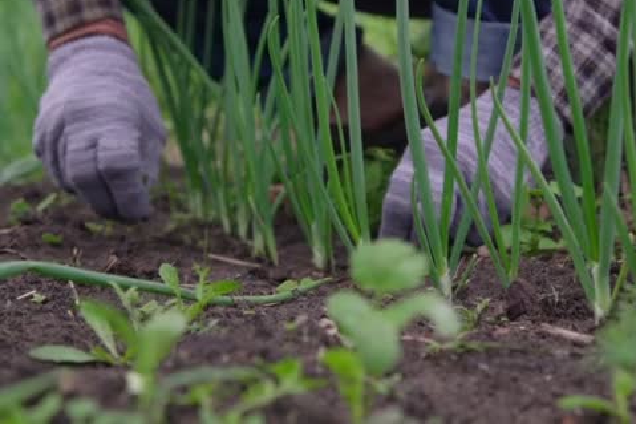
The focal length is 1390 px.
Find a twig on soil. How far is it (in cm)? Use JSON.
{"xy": [567, 334], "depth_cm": 79.3}
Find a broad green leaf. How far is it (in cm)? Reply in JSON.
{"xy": [365, 331], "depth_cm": 59.8}
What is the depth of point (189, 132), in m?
1.244
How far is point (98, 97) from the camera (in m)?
1.144
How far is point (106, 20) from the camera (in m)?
1.248
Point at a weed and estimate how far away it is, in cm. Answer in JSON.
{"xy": [392, 317], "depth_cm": 60.5}
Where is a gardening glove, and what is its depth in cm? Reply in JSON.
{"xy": [100, 126], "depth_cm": 112.7}
